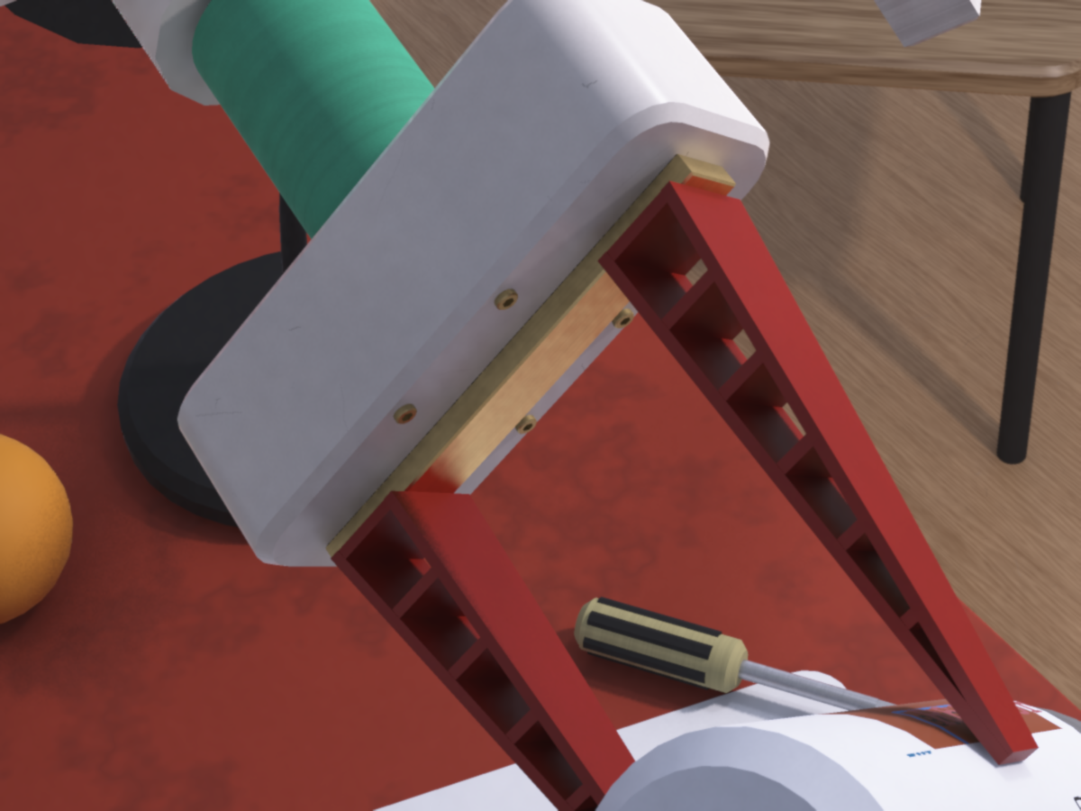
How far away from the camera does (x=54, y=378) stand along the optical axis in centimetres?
89.7

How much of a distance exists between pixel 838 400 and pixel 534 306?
6.7 cm

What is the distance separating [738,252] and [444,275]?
59 millimetres

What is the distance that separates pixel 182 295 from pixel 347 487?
1.541ft

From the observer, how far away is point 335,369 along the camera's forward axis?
44.4cm

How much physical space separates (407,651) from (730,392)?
39.3 cm

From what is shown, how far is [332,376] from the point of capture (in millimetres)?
444

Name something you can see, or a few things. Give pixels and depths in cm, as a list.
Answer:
- screwdriver (692, 653): 74.6 cm

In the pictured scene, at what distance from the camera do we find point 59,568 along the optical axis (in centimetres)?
78.9

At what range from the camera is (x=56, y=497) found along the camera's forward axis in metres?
0.784

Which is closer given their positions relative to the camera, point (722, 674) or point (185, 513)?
point (722, 674)

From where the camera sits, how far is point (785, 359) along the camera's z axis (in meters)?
0.405

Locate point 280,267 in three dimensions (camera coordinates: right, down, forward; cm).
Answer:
(-11.1, -5.9, 90.9)

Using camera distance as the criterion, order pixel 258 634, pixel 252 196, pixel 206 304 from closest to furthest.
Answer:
pixel 258 634, pixel 206 304, pixel 252 196

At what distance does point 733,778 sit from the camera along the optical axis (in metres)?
0.345

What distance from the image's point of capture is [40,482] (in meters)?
0.780

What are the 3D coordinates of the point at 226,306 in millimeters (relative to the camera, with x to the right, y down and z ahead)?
(-131, -41, 894)

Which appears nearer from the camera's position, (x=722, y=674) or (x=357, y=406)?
(x=357, y=406)
